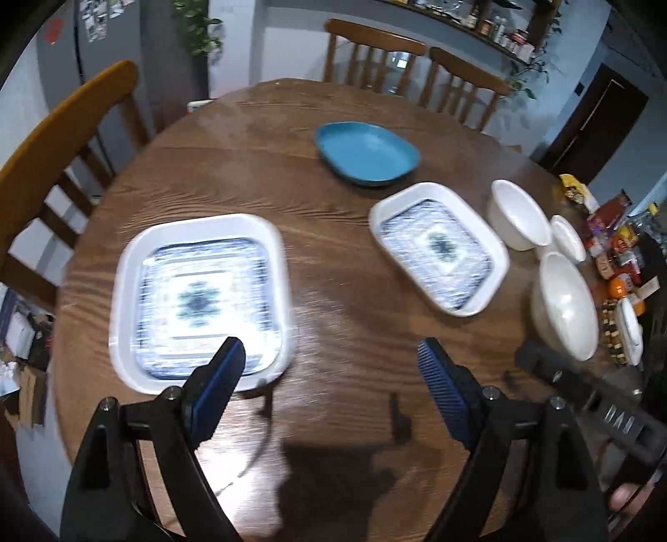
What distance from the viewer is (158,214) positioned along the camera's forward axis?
0.22 meters

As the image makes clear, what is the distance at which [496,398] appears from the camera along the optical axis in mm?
66

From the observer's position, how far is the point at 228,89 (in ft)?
3.18

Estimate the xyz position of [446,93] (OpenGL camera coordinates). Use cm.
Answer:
(52.1, 83.9, -89.9)

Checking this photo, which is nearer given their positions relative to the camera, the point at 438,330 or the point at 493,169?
the point at 438,330

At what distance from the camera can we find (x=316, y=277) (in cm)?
22.0

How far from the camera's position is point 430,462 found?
15.6 cm

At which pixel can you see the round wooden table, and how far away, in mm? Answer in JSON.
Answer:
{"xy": [259, 125], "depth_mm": 324}

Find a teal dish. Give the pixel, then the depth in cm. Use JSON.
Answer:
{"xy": [367, 152], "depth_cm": 32.2}

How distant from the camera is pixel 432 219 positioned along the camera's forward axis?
281 millimetres

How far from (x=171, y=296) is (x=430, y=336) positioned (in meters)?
0.22

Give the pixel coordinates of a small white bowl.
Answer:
(568, 238)

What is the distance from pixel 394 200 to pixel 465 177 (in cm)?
19.5

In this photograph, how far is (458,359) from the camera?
0.21 metres

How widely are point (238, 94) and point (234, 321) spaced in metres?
0.44

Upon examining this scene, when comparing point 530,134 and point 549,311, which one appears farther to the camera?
point 530,134

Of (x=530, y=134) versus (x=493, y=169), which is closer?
(x=493, y=169)

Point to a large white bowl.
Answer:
(567, 309)

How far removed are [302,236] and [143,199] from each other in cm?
19.8

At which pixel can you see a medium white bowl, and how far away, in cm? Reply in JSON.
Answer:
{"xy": [521, 215], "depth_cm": 30.3}

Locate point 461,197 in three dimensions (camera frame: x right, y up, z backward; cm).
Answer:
(18.2, 10.8, -32.5)

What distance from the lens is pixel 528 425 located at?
0.05 meters
